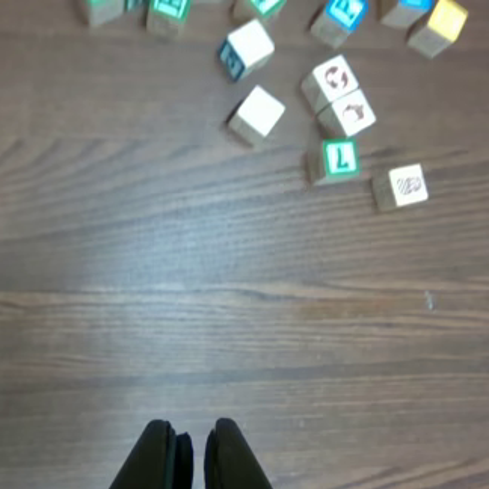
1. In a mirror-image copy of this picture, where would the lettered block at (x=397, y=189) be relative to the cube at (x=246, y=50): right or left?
left
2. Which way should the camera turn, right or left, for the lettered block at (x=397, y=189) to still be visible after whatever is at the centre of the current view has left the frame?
right
